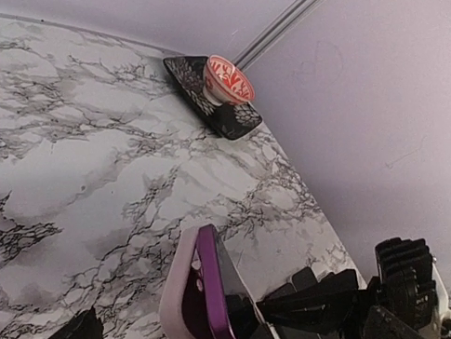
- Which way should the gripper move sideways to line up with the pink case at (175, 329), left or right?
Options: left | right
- left
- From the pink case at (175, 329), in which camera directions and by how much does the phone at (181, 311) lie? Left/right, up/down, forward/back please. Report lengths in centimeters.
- right: 0.3 cm, up: 0.8 cm, forward: 0.1 cm
